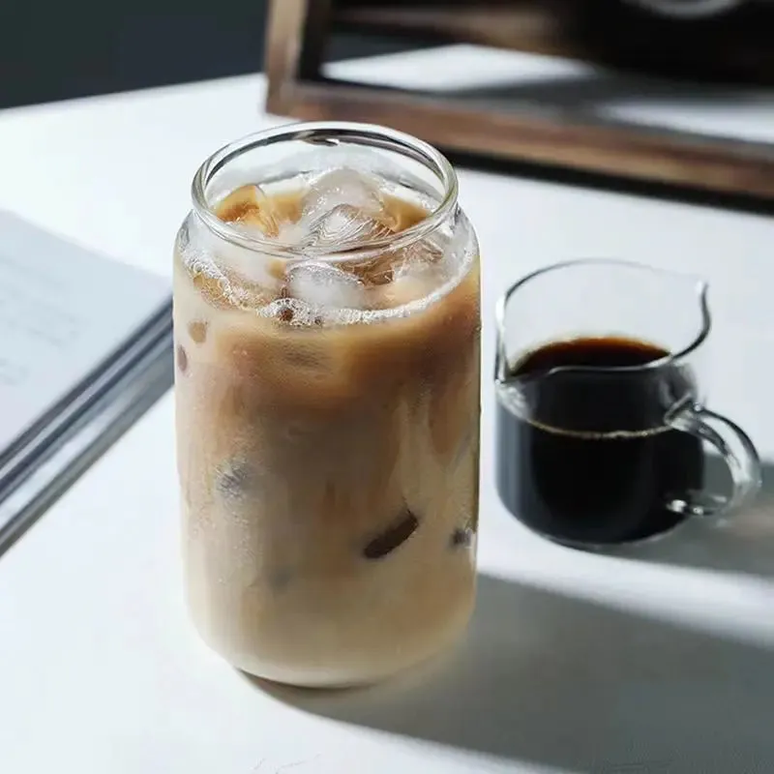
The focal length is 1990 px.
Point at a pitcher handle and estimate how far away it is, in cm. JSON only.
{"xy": [730, 455], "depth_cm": 53.2}
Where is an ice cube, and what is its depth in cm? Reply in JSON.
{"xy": [342, 212], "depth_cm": 47.3}
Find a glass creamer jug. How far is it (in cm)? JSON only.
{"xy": [610, 405], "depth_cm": 53.2}
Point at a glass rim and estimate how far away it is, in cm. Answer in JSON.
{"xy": [328, 138], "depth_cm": 50.5}
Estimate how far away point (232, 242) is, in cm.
45.1
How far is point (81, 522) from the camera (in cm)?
56.3
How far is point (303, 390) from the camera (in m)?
0.45
